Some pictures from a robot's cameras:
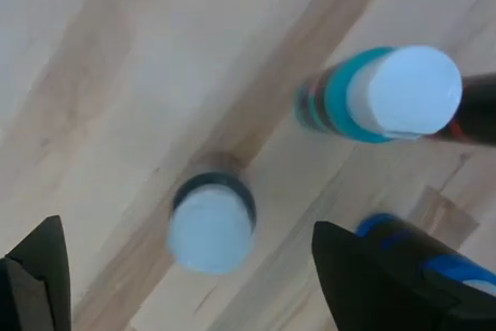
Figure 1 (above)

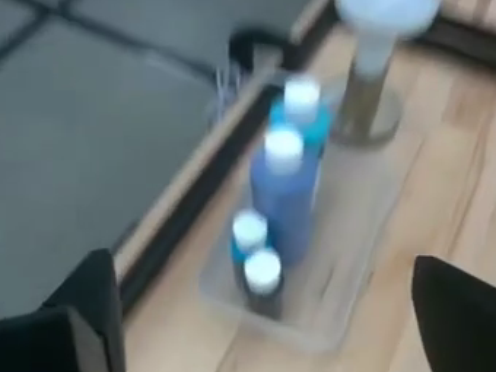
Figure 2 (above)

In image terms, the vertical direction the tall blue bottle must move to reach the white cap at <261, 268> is down.
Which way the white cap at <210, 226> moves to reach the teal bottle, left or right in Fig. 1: right.
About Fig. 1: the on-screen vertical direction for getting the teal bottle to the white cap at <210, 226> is down
